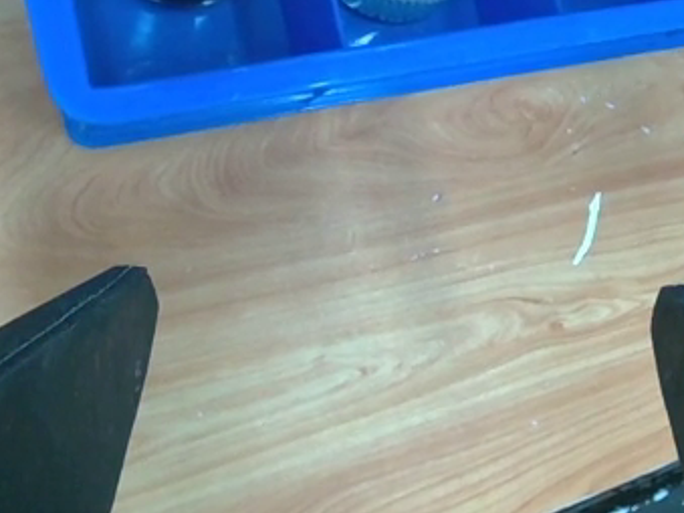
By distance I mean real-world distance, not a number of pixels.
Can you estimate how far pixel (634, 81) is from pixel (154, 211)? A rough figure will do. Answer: approx. 22cm
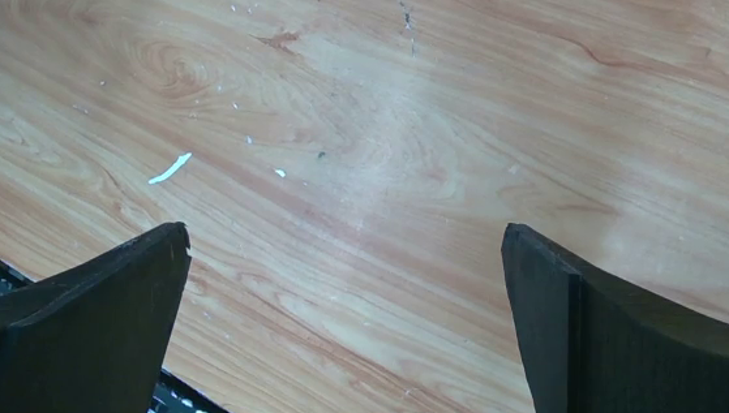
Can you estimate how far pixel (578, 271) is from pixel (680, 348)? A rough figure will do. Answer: approx. 4cm
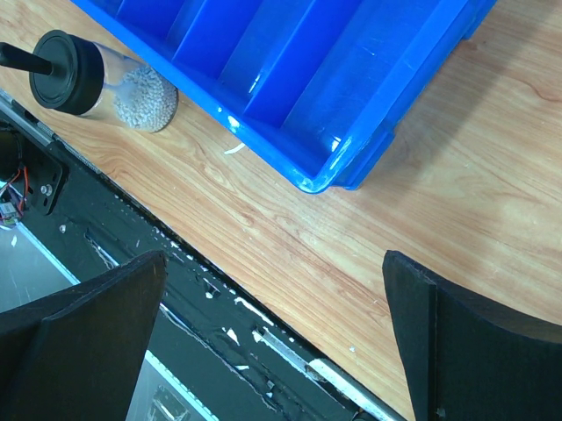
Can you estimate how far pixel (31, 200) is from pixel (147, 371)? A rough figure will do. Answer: approx. 27cm
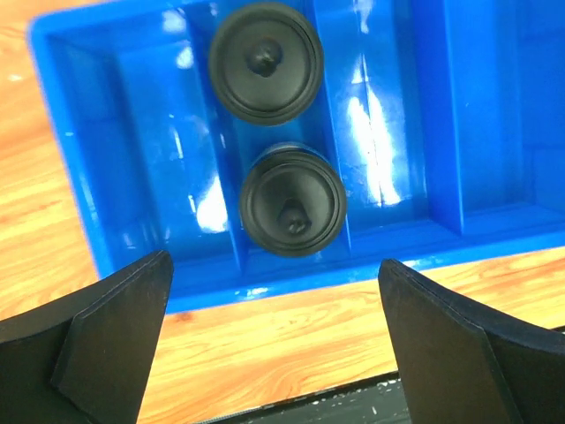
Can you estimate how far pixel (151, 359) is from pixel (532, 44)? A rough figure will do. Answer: approx. 34cm
